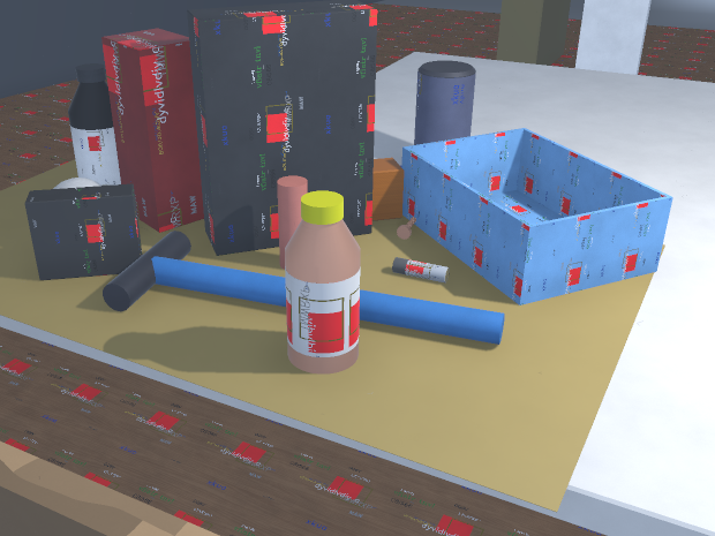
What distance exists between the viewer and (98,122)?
823 mm

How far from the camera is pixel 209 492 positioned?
1.325m

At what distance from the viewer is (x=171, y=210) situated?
2.646ft

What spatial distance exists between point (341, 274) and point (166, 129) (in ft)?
1.006

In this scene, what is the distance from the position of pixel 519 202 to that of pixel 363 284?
0.250m

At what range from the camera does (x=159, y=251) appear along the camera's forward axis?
28.07 inches

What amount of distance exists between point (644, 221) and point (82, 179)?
51.8cm

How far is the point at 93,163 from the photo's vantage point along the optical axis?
2.763 ft

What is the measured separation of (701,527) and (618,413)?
106 mm

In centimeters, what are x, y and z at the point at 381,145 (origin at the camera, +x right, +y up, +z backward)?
(3.1, 16.0, -105.1)

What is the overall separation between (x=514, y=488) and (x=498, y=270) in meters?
0.254

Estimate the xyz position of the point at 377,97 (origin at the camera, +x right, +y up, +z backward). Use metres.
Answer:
(0.031, 0.266, -1.253)

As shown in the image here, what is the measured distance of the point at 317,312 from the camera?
1.868 ft

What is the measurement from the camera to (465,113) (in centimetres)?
92.7

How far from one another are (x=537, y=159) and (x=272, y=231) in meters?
0.301

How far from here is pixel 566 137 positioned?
1.085 metres

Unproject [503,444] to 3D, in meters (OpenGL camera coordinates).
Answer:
(0.095, -0.116, -0.529)

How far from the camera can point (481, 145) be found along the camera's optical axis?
2.832ft
